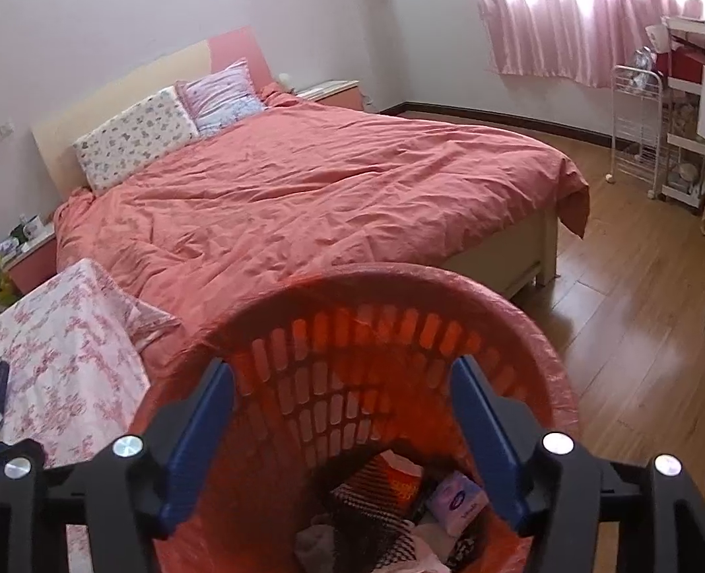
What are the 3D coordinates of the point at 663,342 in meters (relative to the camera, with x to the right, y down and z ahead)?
(0.911, 0.177, 0.927)

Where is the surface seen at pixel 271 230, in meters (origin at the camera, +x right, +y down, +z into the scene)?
(-0.195, -0.136, 0.962)

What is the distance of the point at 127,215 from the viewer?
1.421 metres

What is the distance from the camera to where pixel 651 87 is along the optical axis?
1191 millimetres

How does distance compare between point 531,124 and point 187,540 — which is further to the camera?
point 531,124

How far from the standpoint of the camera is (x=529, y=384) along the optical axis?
8.70 inches

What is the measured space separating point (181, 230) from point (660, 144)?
1913mm

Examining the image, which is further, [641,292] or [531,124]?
[531,124]

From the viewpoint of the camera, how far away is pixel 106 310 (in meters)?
0.443

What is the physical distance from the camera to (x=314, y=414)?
38.9 centimetres

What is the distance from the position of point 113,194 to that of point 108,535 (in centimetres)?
208.6

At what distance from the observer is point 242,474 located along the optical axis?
1.073 ft

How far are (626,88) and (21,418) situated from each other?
208.0cm

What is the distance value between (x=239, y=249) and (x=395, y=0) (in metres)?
2.661

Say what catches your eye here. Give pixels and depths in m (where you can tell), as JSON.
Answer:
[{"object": "basket", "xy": [379, 279], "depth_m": 0.307}, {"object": "salmon cover", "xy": [320, 193]}]

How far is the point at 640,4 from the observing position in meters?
1.184

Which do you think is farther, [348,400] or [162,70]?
[162,70]

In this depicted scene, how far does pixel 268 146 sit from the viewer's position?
1.580 meters
